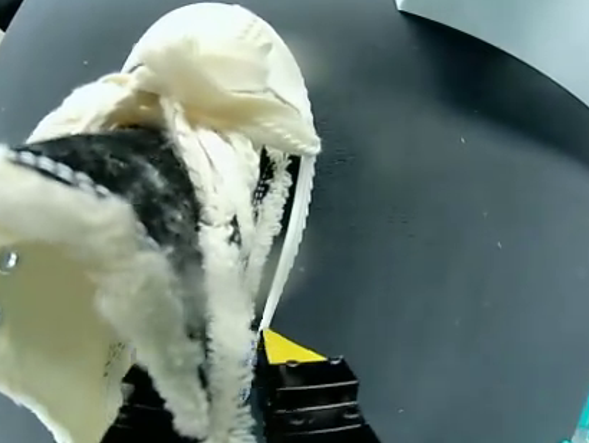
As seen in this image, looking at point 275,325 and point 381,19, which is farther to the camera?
point 381,19

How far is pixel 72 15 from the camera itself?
152mm

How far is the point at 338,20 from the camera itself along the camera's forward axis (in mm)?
167

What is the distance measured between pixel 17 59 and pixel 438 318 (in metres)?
0.364

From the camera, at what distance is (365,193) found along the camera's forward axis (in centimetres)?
15.6

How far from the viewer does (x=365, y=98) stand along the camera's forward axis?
16.2 cm

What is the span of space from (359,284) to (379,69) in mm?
127

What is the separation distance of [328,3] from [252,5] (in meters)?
0.052

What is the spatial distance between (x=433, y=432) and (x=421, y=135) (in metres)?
0.186

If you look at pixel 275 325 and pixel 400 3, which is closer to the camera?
pixel 275 325

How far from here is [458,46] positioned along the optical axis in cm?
17.7

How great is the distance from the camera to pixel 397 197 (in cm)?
15.8

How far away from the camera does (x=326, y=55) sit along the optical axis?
16.3 centimetres

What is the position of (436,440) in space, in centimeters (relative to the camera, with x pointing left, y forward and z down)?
(-10.3, 14.6, 14.3)

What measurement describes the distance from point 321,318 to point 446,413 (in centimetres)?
11.6

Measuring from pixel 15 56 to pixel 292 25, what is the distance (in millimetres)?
235

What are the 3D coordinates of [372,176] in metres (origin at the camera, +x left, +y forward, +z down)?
(-0.042, 0.158, -0.024)

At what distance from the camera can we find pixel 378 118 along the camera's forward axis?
0.162 m

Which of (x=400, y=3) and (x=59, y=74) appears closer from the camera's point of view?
(x=59, y=74)

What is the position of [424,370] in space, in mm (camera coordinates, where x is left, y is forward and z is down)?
(-80, 150, 85)

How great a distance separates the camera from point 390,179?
15.8cm
